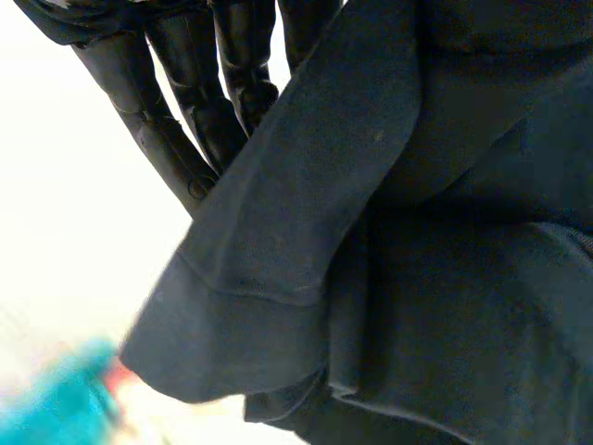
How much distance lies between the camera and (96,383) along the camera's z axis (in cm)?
41.0

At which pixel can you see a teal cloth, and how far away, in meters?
(56, 400), 0.375 meters

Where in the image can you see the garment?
(417, 279)
